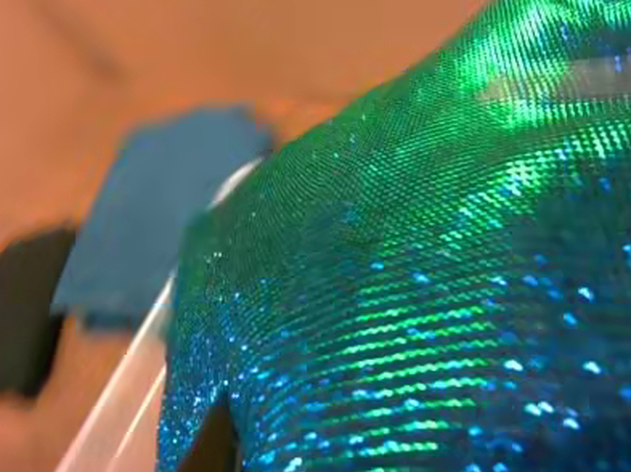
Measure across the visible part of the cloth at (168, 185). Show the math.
True size ~ 31.5 cm
Endpoints: (74, 310), (227, 108)
Size in pixels = sqrt((227 - 74)**2 + (310 - 108)**2) = 253 px
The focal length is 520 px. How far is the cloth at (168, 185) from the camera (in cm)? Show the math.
Distance from the camera = focal length * true size / size in pixels = 520 * 31.5 / 253 = 64.7 cm
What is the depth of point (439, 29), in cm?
51.4
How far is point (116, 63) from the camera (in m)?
0.92
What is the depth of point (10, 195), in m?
0.91
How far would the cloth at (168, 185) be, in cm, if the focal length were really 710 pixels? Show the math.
Distance from the camera = focal length * true size / size in pixels = 710 * 31.5 / 253 = 88.4 cm
